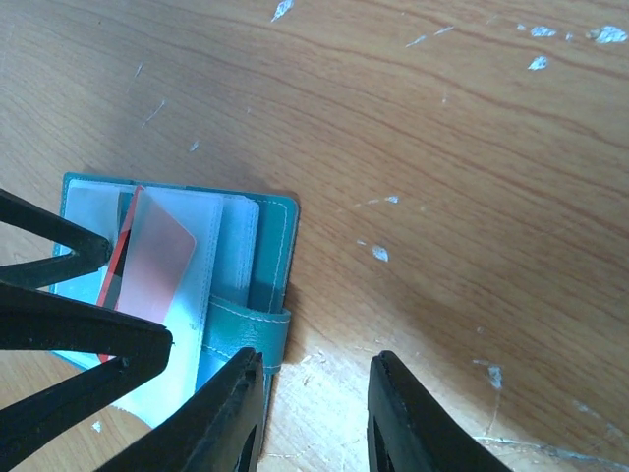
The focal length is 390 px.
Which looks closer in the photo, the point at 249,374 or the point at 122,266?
the point at 249,374

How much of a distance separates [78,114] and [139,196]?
11.3cm

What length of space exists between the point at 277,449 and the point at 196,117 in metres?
0.146

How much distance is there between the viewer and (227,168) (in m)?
0.166

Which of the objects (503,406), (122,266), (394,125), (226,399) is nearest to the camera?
(226,399)

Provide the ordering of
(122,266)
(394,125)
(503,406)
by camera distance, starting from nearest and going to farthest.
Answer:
(503,406) < (394,125) < (122,266)

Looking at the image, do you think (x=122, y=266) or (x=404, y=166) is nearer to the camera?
(x=404, y=166)

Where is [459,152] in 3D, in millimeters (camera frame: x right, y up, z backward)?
(44, 25, -117)

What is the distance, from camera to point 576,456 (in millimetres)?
97

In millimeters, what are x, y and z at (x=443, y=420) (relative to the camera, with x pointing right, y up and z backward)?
(21, -29, -60)

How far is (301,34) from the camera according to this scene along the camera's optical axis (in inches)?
5.94

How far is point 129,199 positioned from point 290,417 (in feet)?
0.399

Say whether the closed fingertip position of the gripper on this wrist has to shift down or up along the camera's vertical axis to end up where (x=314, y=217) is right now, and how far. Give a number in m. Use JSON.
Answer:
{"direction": "up", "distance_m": 0.039}

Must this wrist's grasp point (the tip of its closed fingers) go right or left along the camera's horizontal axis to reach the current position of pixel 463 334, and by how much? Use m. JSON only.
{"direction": "right", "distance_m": 0.042}

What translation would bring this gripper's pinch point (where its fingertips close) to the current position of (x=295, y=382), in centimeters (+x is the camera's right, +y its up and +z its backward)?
(-0.8, -2.2, -4.5)

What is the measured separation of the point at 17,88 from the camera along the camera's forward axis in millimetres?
281

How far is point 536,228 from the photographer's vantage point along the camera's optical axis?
10.5cm

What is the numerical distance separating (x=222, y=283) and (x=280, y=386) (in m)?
0.044

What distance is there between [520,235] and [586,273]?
1.8 cm

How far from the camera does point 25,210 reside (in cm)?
16.0

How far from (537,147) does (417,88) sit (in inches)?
1.62

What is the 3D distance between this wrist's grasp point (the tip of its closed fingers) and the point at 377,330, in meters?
0.036

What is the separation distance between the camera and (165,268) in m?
0.154

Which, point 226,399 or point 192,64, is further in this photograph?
point 192,64

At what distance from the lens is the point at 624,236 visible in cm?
9.5

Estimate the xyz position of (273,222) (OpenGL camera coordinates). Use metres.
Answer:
(-0.015, 0.004, -0.145)

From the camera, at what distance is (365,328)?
5.06 inches
